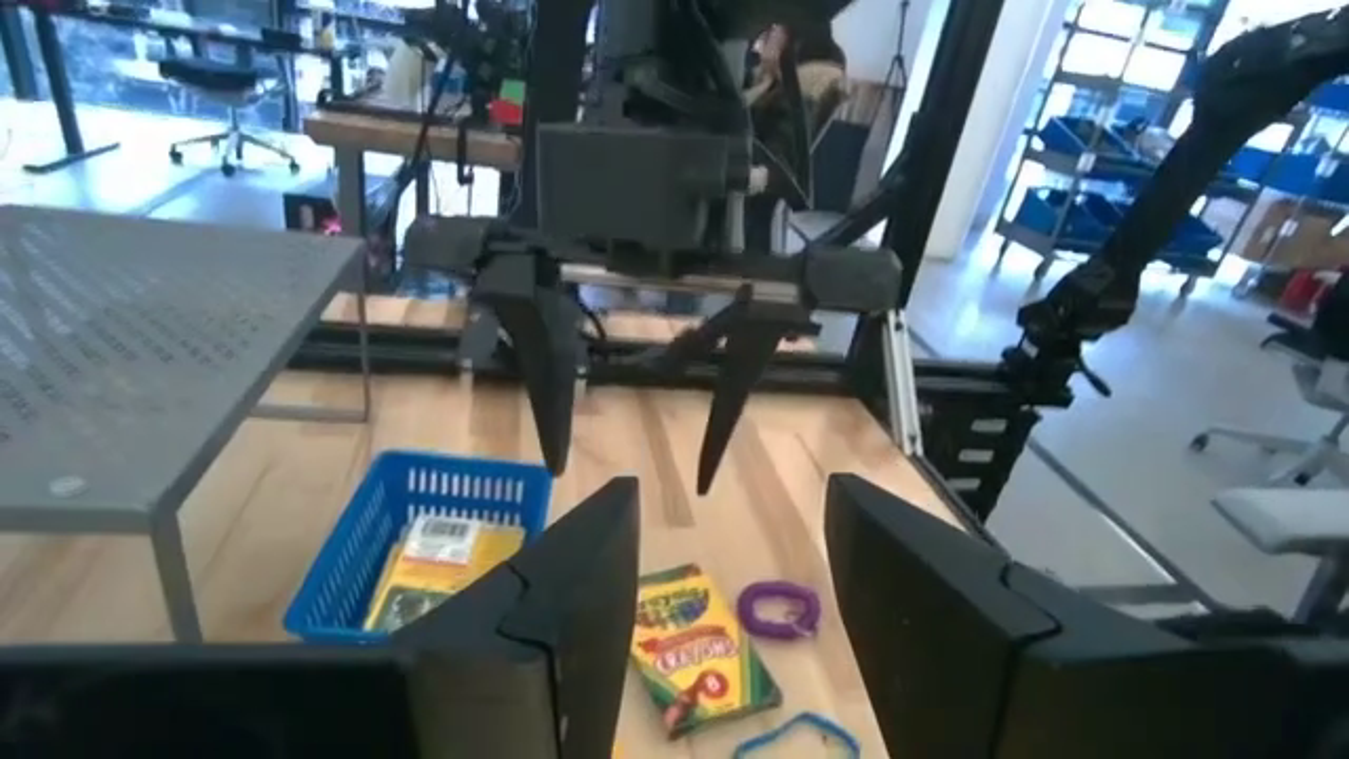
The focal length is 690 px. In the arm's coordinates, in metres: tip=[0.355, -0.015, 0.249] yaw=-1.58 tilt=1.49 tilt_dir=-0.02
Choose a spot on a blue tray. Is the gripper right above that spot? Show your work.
Blue tray: pixel (418, 483)
Where the gripper would land: below the image
Error right in the image ≈ -0.159 m
Error up in the image ≈ 0.292 m
Image right, in the arm's axes = (cos(yaw), sin(yaw)) = (cos(-1.58), sin(-1.58)) = (-0.009, -1.000)
Image up, in the arm's axes = (-sin(yaw), cos(yaw)) = (1.000, -0.009)
Move = error right · image right + error up · image up = -0.159 · (-0.009, -1.000) + 0.292 · (1.000, -0.009) = (0.293, 0.156) m
Target = tip + move = (0.355, -0.015) + (0.293, 0.156) = (0.648, 0.141) m
Length of the move = √(0.293² + 0.156²) = 0.332 m
Lined up (within 0.02 m)? 0.332 ≥ 0.02, so no
